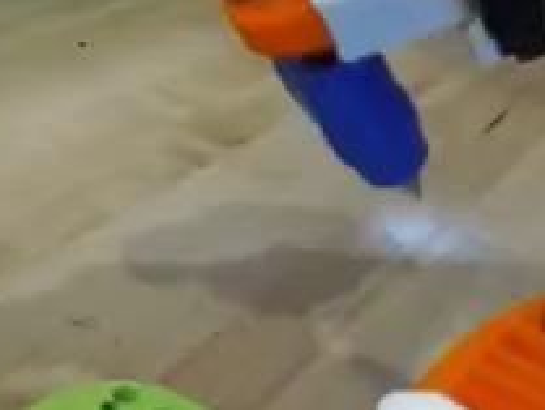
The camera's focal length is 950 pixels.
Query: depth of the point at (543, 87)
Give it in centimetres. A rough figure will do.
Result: About 73 cm
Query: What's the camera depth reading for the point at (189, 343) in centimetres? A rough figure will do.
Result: About 41 cm
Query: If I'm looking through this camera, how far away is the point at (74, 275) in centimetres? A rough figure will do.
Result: About 44 cm
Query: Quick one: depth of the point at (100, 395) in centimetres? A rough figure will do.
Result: About 35 cm
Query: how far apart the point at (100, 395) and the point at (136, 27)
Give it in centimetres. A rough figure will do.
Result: About 40 cm
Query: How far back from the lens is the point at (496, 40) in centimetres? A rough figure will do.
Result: About 34 cm
